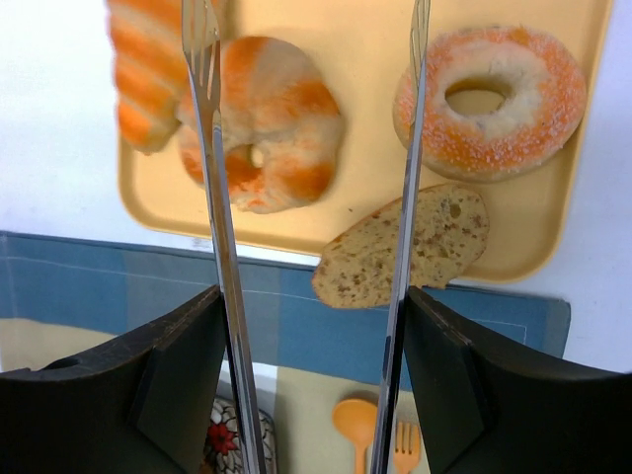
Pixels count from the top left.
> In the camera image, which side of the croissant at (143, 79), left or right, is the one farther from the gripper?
left
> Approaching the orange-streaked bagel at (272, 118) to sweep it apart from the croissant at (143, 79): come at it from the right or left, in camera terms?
left
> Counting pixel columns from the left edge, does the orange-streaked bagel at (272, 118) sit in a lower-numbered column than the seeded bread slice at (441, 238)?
yes
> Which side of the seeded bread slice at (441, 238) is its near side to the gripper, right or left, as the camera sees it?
left
